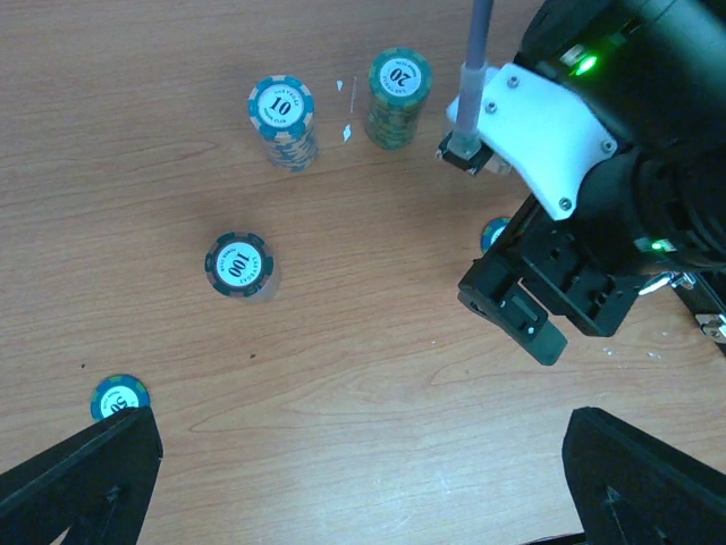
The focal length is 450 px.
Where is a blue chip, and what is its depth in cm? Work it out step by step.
Position in the image: (119, 392)
Endpoints: (91, 402), (144, 386)
Size in the image = √((144 - 91)² + (402 - 386)²) = 55 px
True size ≈ 3.8 cm
Depth = focal length · true size / size in the image = 450 · 3.8 / 55 = 31.1 cm
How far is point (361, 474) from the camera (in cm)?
31.4
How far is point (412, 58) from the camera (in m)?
0.277
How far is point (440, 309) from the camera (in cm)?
33.0
